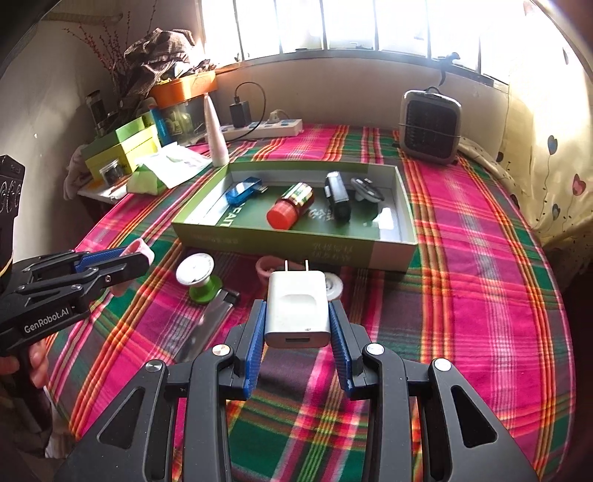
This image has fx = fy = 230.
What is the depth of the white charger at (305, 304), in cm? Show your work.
Physical span: about 3.1 cm
Endpoints: (267, 304), (327, 304)
Span in the image = 327 - 267 = 60 px
Distance = focal length * physical span / span in the image = 230 * 3.1 / 60 = 11.9 cm
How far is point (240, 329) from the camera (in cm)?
9.4
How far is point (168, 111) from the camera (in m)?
0.555
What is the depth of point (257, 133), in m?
0.498
